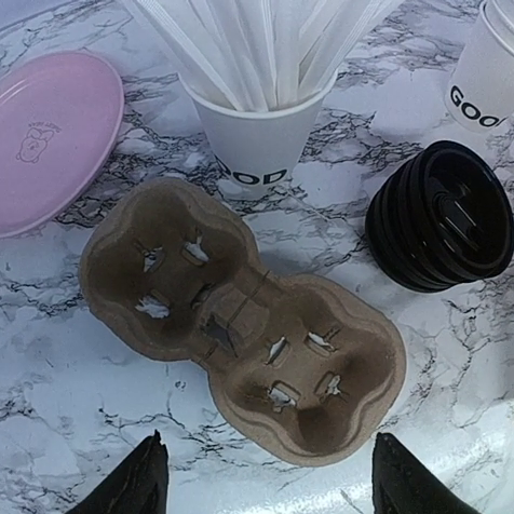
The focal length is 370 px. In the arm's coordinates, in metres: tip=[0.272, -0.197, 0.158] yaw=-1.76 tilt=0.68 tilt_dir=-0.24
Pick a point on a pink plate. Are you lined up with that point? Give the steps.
Pink plate: pixel (35, 140)
Where the gripper would land if lowered vertically: (262, 404)
Error right in the image ≈ -0.210 m
Error up in the image ≈ 0.215 m
Image right, in the arm's axes = (cos(yaw), sin(yaw)) = (cos(-1.76), sin(-1.76)) = (-0.188, -0.982)
Image up, in the arm's axes = (-sin(yaw), cos(yaw)) = (0.982, -0.188)
Move = error right × image right + error up × image up = -0.210 × (-0.188, -0.982) + 0.215 × (0.982, -0.188) = (0.251, 0.166) m
New position = tip + move = (0.272, -0.197) + (0.251, 0.166) = (0.523, -0.031) m
Distance to move = √(0.251² + 0.166²) = 0.301 m
Lined up (within 0.02 m)? 0.301 ≥ 0.02, so no
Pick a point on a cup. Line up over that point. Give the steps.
Cup: pixel (492, 81)
Where the gripper would land if lowered vertically: (262, 404)
Error right in the image ≈ 0.190 m
Error up in the image ≈ 0.228 m
Image right, in the arm's axes = (cos(yaw), sin(yaw)) = (cos(-1.76), sin(-1.76)) = (-0.188, -0.982)
Image up, in the arm's axes = (-sin(yaw), cos(yaw)) = (0.982, -0.188)
Move = error right × image right + error up × image up = 0.190 × (-0.188, -0.982) + 0.228 × (0.982, -0.188) = (0.188, -0.229) m
New position = tip + move = (0.272, -0.197) + (0.188, -0.229) = (0.460, -0.426) m
Distance to move = √(0.188² + (-0.229)²) = 0.296 m
Lined up to begin with (within 0.02 m)? 0.296 ≥ 0.02, so no
